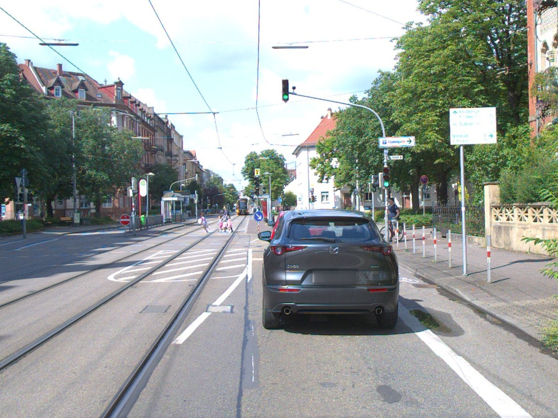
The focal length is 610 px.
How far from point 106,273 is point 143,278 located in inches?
73.0

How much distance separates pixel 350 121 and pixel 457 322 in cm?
3718

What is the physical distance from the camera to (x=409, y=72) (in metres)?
35.8

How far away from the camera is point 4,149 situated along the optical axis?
45299 mm

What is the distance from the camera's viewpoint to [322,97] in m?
28.7

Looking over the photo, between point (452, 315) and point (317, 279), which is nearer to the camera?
point (317, 279)

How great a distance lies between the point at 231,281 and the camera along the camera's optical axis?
42.8ft

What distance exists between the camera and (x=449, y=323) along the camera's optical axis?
829 cm

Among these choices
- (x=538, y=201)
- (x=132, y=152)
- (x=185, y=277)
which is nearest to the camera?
(x=185, y=277)

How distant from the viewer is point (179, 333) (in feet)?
25.0

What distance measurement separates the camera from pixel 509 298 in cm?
1045

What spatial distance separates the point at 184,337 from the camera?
24.3 feet

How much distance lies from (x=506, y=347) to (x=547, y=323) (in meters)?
1.74

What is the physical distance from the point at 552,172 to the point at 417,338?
36.1 feet

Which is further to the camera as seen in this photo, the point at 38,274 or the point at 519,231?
the point at 519,231

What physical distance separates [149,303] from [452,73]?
23863 millimetres

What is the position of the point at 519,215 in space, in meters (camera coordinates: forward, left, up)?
(17.91, -7.13, -0.18)

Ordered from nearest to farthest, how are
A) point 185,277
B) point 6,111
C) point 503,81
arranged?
point 185,277
point 503,81
point 6,111

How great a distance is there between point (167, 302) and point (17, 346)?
3226 mm

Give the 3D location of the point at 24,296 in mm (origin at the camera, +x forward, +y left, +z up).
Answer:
(11551, 4668, -1530)

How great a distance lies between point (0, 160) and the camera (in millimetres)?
44753

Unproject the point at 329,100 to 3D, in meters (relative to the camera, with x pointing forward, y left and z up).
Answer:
(25.18, -2.10, 4.26)

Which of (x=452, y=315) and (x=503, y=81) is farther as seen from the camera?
(x=503, y=81)
